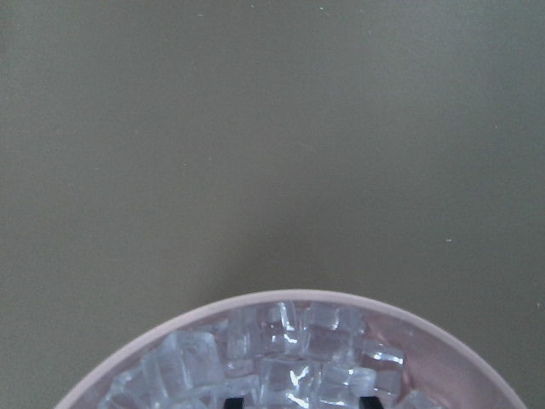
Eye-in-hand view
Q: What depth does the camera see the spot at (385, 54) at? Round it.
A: 25 centimeters
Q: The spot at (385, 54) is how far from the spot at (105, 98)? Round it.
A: 17 centimeters
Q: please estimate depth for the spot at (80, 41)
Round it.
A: 23 centimeters
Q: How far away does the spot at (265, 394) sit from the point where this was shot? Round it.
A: 17 centimeters
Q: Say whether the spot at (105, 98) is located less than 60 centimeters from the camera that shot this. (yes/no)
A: Yes
